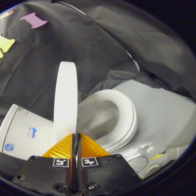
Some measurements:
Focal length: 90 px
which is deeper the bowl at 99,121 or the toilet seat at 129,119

the bowl

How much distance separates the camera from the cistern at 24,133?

286mm

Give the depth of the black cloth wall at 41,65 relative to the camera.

663mm

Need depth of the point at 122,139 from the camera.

264mm

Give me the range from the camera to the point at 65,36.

607mm

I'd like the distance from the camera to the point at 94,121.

519mm

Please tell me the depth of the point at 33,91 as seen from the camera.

757mm

